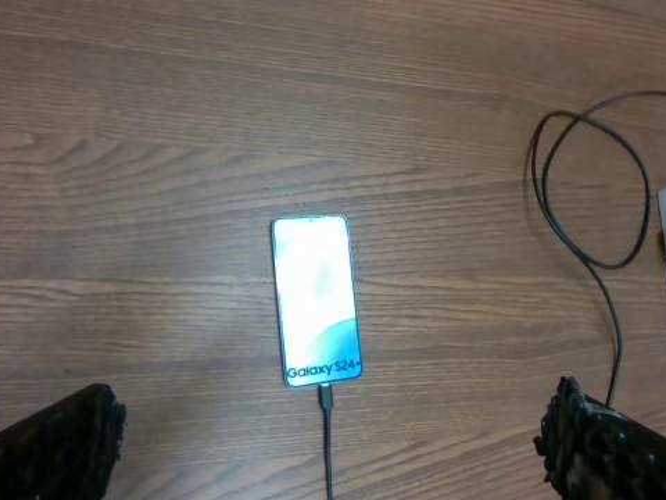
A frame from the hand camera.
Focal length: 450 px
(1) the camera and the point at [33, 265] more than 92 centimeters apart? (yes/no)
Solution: no
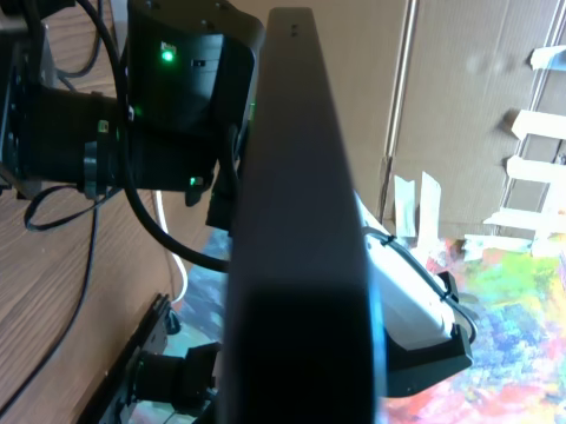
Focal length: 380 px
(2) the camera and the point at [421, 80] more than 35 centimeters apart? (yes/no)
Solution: yes
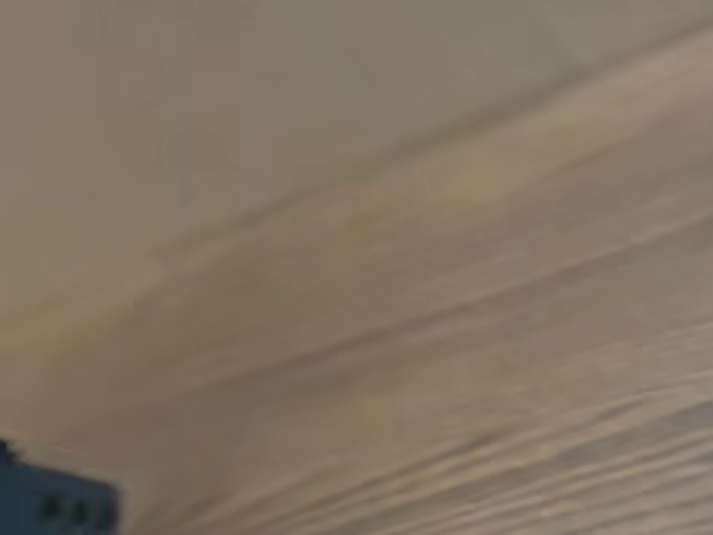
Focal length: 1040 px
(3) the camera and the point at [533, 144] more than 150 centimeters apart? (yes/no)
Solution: no
